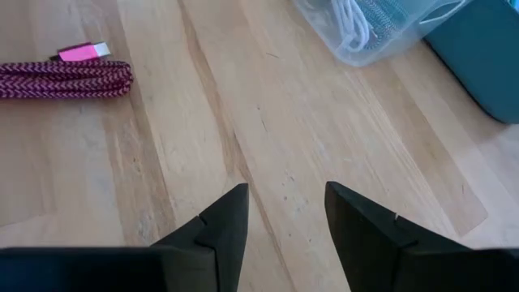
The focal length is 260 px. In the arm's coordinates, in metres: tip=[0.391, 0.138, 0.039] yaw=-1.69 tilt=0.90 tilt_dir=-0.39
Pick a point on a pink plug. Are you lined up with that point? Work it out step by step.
Pink plug: pixel (81, 53)
Spot straight below the gripper: (254, 216)
Gap right in the picture ≈ -0.107 m
Gap up in the picture ≈ 0.079 m
Picture right, in the arm's axes = (cos(yaw), sin(yaw)) = (cos(-1.69), sin(-1.69)) = (-0.119, -0.993)
Picture up, in the arm's axes = (-sin(yaw), cos(yaw)) = (0.993, -0.119)
Move = gap right × picture right + gap up × picture up = -0.107 × (-0.119, -0.993) + 0.079 × (0.993, -0.119) = (0.091, 0.097) m
Target = tip + move = (0.391, 0.138) + (0.091, 0.097) = (0.482, 0.235) m
Length of the move = √(0.091² + 0.097²) = 0.133 m
Lined up (within 0.02 m)? 0.133 ≥ 0.02, so no
